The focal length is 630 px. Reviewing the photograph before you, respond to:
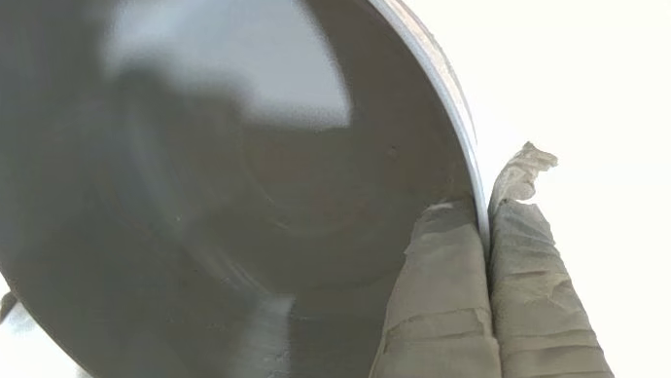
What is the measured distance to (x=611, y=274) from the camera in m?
0.30

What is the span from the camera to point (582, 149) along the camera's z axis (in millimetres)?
293

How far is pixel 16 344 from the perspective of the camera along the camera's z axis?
37.6 cm

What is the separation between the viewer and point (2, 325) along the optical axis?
375 mm

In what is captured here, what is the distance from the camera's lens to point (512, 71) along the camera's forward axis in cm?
28.5

